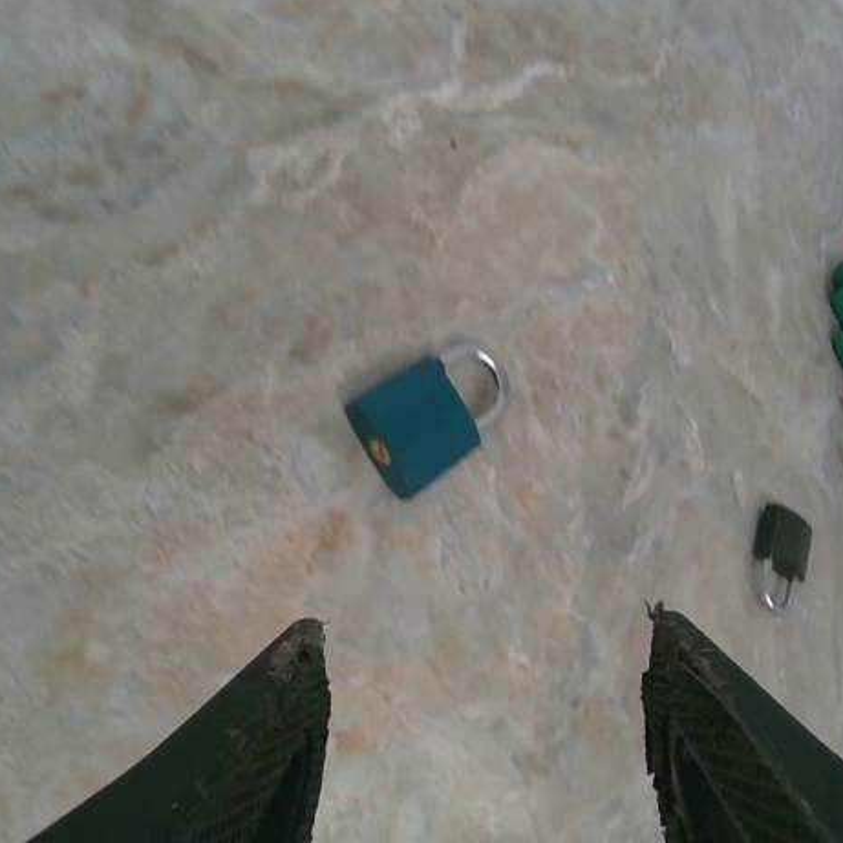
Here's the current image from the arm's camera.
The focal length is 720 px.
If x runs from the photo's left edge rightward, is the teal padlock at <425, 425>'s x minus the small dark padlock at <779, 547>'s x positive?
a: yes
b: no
b
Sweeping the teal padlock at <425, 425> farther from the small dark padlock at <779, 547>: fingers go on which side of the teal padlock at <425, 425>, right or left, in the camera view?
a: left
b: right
b
